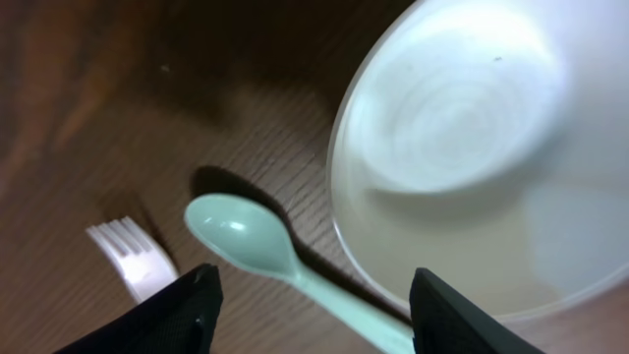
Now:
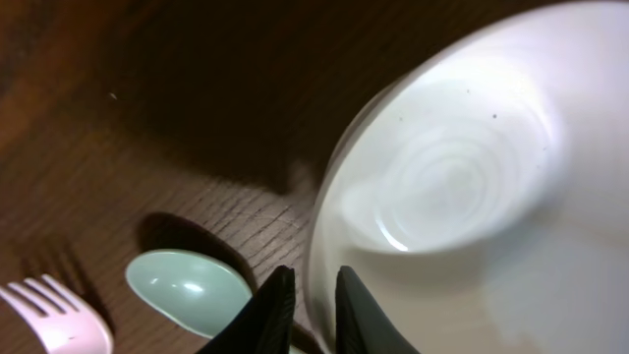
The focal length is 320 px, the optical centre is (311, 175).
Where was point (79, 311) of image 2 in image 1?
[151, 250]
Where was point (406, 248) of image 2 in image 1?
[419, 188]
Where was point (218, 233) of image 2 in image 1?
[257, 182]
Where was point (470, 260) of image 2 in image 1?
[481, 194]
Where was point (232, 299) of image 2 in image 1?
[273, 237]
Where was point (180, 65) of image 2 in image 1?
[216, 36]
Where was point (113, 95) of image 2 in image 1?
[164, 68]
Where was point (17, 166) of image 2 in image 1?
[97, 133]
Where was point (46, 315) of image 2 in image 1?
[127, 254]
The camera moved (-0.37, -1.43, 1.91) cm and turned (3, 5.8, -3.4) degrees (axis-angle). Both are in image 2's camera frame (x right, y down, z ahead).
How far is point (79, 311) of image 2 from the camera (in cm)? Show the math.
Same point in image 1: (151, 250)
Lens distortion: small
With the camera's turn undone = (151, 250) rotated by (-3, -5.8, 3.4) degrees = (101, 262)
Parallax in y = 262 - 311 = -49 px
Pixels from centre = 262 - 175 = 87 px
Depth = (focal length * move down - pixels from centre * move ahead) / parallax = (320 * (-1.43) - 87 * 1.91) / (-49) = (-457.6 - 166.17) / (-49) = -623.77 / (-49) = 12.7 cm
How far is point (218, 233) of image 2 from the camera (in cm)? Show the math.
Same point in image 1: (257, 182)
Lens distortion: small
With the camera's turn undone = (257, 182) rotated by (-3, -5.8, 3.4) degrees = (222, 195)
Parallax in y = 195 - 233 = -38 px
Pixels from centre = 195 - 175 = 20 px
Depth = (focal length * move down - pixels from centre * move ahead) / parallax = (320 * (-1.43) - 20 * 1.91) / (-38) = (-457.6 - 38.2) / (-38) = -495.8 / (-38) = 13.0 cm
